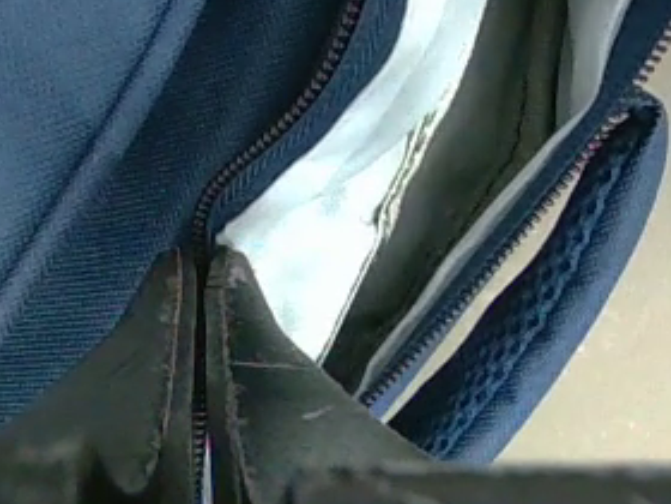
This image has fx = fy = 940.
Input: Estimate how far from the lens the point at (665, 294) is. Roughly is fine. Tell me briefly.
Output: It's 240 mm away.
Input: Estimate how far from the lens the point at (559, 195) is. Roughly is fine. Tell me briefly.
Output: It's 195 mm away.
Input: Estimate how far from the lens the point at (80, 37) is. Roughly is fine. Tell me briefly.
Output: It's 130 mm away.
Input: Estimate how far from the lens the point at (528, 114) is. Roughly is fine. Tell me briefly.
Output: It's 188 mm away.
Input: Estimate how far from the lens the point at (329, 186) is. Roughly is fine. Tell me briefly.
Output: It's 144 mm away.
